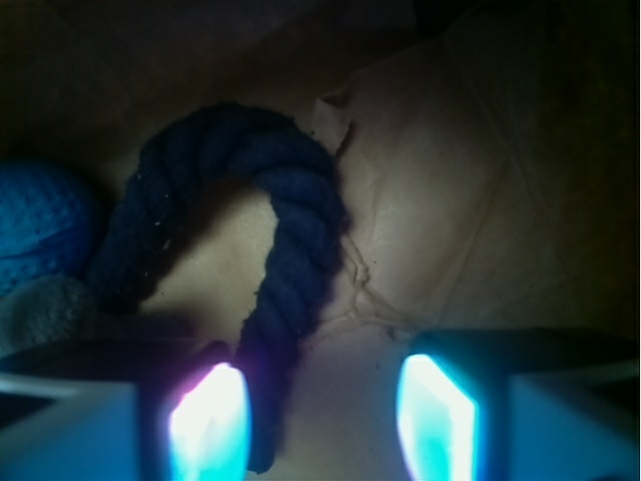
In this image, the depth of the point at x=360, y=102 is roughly 94 mm.
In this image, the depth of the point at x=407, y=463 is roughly 93 mm.
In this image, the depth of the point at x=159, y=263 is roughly 108 mm.
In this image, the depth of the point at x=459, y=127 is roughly 89 mm.
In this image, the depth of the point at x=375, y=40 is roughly 91 mm.
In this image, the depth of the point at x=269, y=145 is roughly 76 mm.
